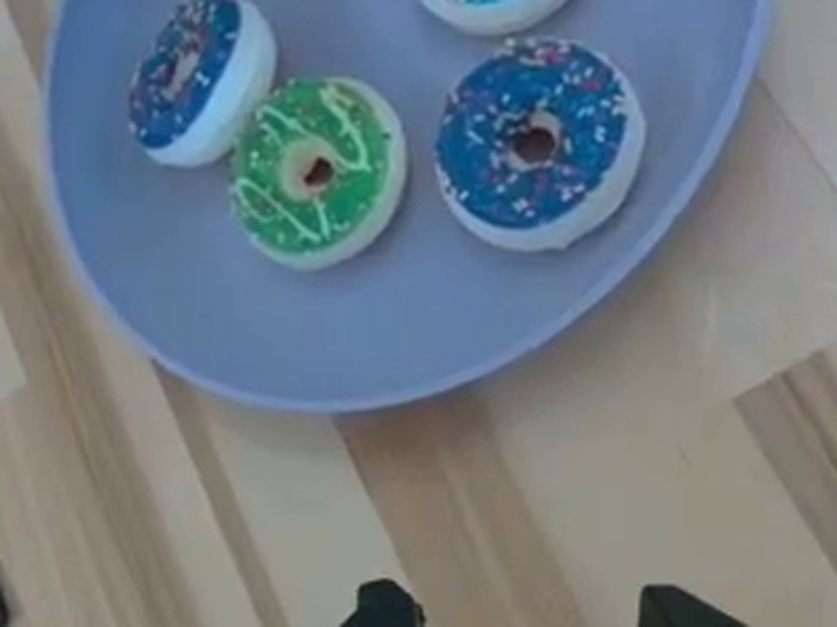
### Across, is the blue-iced donut at column 539, row 150 bigger than 0.022 metres?
yep

